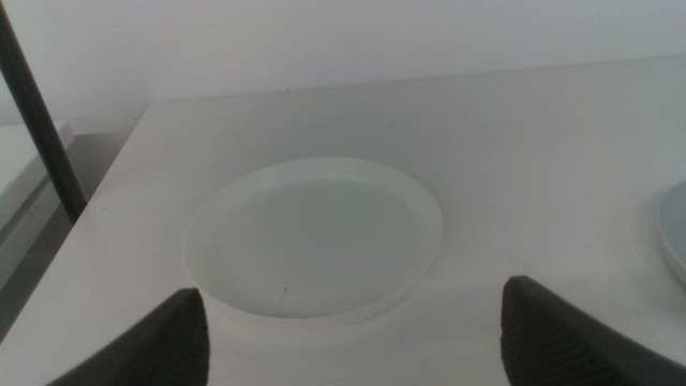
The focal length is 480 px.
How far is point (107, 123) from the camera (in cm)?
63.7
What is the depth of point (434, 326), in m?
0.29
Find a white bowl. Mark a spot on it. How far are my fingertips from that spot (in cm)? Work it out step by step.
Where the fingertips would meet: at (363, 312), depth ≈ 11.9 cm
White bowl: at (312, 238), depth ≈ 36.7 cm
Forward = object depth − fingertip depth = 36.7 − 11.9 = 24.8 cm
Right of the fingertips ≈ -3.1 cm
Down from the fingertips ≈ 0.4 cm
Distance = √(forward² + right² + down²) = √(24.8² + (-3.1)² + 0.4²) = 25.0 cm
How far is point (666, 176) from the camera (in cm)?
40.7
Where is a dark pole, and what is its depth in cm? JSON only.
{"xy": [42, 113], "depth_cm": 38.6}
